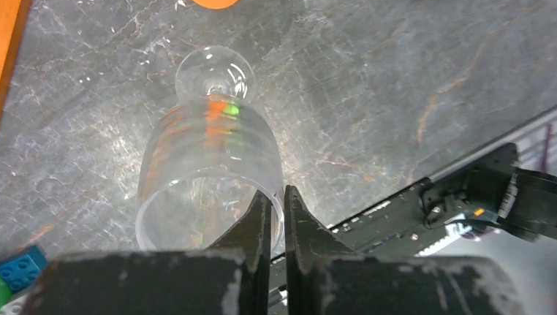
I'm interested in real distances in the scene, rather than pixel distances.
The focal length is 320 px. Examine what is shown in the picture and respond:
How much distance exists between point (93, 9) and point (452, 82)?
46.6 cm

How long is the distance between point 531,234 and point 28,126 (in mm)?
589

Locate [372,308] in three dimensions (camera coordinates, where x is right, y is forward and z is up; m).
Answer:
(0.009, 0.030, -0.015)

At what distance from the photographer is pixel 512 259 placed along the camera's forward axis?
22.79 inches

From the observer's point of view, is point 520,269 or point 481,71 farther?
point 520,269

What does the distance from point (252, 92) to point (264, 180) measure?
0.851 ft

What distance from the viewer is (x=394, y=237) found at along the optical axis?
481mm

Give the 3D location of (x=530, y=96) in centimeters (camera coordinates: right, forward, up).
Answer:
(42.2, 51.2, 10.2)

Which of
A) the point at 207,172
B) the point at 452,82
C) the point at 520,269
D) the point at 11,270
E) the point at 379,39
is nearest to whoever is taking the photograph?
the point at 207,172

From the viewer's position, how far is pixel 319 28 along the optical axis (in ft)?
1.259

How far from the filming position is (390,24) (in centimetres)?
41.1

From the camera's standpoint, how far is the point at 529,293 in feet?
2.021

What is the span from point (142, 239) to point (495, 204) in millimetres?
481

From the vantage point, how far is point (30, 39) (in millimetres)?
305

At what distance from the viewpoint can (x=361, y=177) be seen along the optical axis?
446 mm

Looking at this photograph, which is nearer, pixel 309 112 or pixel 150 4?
pixel 150 4

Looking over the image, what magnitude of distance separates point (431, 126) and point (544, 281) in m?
0.460

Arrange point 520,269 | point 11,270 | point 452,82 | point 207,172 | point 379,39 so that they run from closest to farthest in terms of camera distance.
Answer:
point 207,172 < point 11,270 < point 379,39 < point 452,82 < point 520,269

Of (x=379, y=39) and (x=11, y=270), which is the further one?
(x=379, y=39)

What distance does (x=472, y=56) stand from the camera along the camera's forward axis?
1.509 feet

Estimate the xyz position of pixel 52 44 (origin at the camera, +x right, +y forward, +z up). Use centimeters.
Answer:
(-22.2, 31.1, 11.1)

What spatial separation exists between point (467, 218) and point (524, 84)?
23.9 cm

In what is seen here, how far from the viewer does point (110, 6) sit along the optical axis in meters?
0.318
